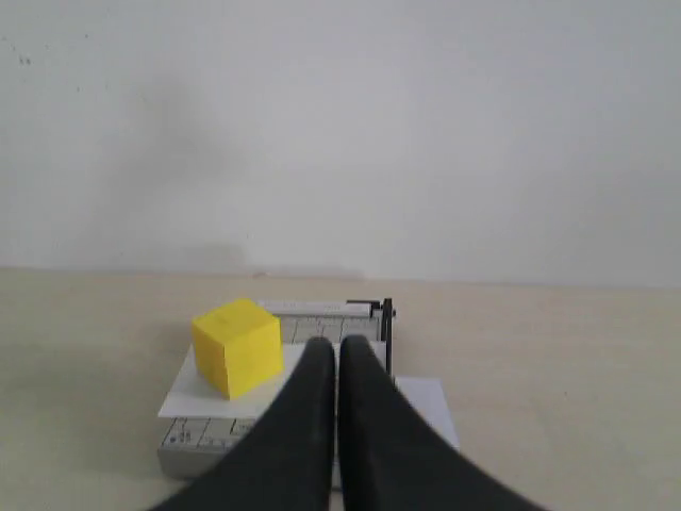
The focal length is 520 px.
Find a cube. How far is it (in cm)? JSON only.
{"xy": [237, 335], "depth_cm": 46.5}
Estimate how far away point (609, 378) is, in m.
0.534
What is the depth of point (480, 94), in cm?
60.7
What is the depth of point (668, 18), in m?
0.549
